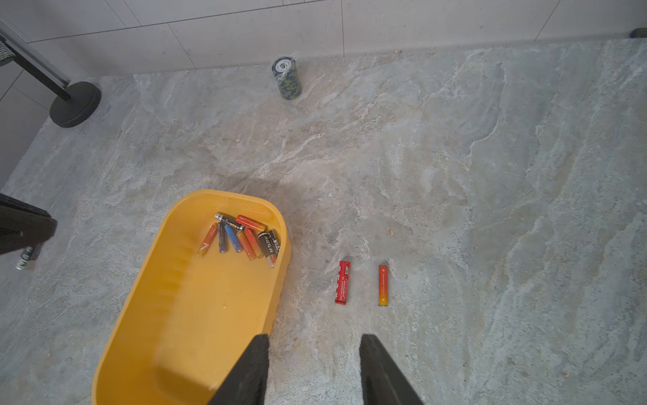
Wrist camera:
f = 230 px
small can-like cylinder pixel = (287, 78)
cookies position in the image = No cookies in view.
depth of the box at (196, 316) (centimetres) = 31
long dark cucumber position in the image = Can't see any long dark cucumber.
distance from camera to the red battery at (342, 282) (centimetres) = 27
